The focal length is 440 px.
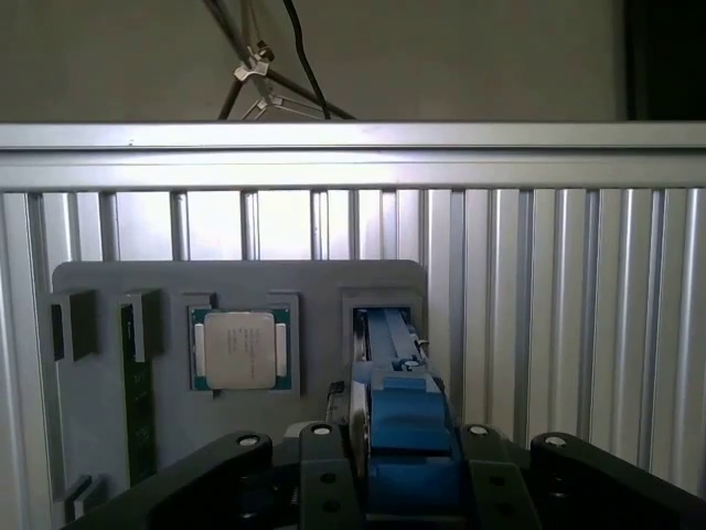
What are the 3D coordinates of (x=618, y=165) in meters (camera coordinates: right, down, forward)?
(0.158, -0.063, 0.258)

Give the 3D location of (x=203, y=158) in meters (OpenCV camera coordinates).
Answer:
(-0.084, -0.063, 0.245)

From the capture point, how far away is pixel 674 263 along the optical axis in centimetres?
26.3

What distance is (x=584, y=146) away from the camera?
25.5cm

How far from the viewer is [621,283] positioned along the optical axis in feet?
0.860

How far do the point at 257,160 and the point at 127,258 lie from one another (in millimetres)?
92

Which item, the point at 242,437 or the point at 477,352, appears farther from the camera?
the point at 477,352

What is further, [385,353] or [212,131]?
[212,131]

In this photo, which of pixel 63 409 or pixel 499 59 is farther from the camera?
pixel 499 59

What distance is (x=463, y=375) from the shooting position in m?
0.258

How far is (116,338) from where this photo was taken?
0.238 meters

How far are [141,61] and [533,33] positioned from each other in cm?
95.3

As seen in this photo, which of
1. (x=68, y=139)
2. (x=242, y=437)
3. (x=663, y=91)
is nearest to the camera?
(x=242, y=437)

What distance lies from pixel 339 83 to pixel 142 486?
1.082m

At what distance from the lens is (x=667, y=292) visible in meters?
0.264

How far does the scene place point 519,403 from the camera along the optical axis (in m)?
0.263

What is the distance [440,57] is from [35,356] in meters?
1.062

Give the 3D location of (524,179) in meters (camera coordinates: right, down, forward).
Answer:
(0.101, -0.054, 0.254)

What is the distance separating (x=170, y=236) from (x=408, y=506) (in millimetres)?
200

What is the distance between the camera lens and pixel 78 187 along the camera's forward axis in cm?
24.0

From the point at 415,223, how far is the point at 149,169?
152mm

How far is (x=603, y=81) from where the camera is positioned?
3.515 ft

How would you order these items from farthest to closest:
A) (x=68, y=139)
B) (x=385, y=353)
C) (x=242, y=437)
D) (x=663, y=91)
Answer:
(x=663, y=91), (x=68, y=139), (x=385, y=353), (x=242, y=437)
